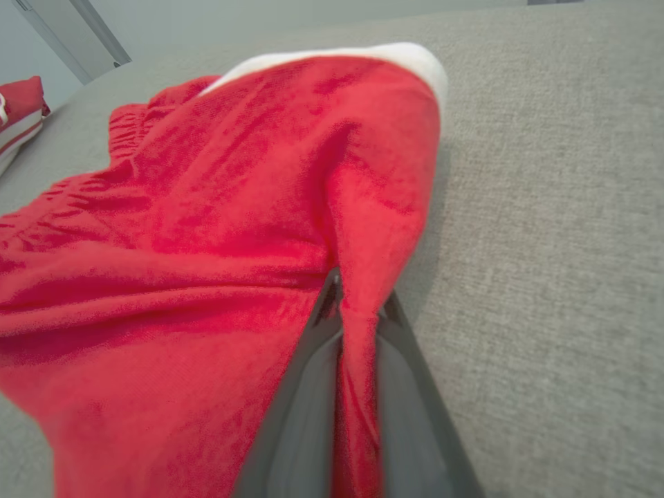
Prompt: Q: distance between the spot at pixel [559, 452] and the spot at pixel [548, 214] in meters?
Response: 0.067

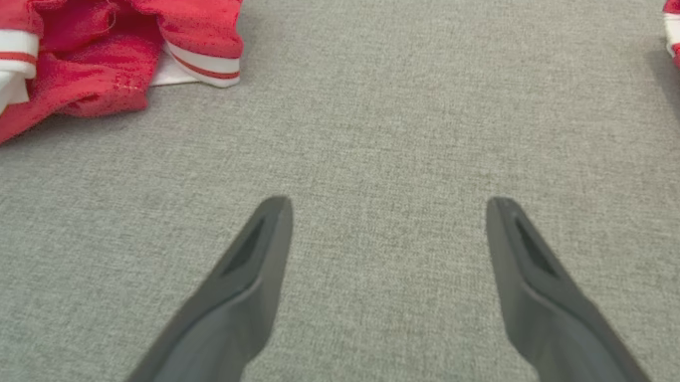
Prompt: Q: distance between the spot at pixel [403, 122] and the spot at pixel [282, 70] in meters?
Response: 0.075

